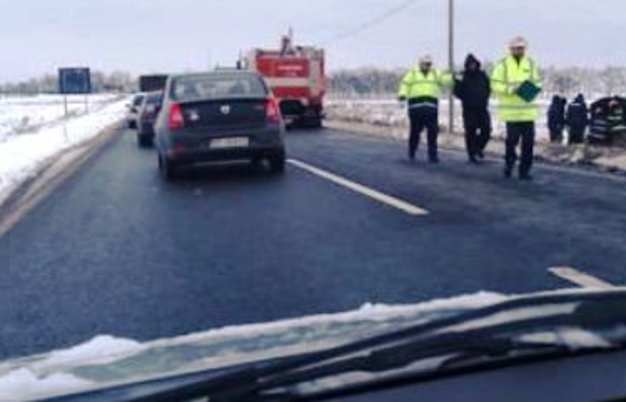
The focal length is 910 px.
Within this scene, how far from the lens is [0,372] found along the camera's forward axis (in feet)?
8.01

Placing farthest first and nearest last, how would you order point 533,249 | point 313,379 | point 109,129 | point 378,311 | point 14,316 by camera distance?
point 109,129 → point 533,249 → point 14,316 → point 378,311 → point 313,379

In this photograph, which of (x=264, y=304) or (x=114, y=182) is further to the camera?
(x=114, y=182)

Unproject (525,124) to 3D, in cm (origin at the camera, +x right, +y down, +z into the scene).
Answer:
(293, -106, 1250)

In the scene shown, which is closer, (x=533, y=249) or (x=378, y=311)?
(x=378, y=311)

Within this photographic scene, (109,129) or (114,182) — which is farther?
(109,129)

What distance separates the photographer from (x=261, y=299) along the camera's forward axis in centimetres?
559

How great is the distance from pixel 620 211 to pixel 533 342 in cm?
747

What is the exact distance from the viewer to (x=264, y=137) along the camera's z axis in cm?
1360

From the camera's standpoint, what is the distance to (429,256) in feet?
22.4

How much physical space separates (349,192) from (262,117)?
9.21 feet

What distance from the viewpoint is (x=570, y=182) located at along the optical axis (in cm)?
1218

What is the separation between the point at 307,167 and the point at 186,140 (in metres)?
2.64

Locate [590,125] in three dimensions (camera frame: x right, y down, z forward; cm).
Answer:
(660, -179, 2155)

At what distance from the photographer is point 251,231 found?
842cm

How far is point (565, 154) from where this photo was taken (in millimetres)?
17345

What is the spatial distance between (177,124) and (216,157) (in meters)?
0.73

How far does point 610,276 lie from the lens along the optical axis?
589cm

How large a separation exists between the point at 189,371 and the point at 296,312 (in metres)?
3.02

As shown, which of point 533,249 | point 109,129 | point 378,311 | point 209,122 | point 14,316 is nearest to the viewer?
point 378,311

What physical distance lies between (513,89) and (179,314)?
8.34 meters

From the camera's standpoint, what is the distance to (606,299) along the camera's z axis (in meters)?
2.58

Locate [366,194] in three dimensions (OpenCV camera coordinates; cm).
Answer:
(65, -8, 1114)
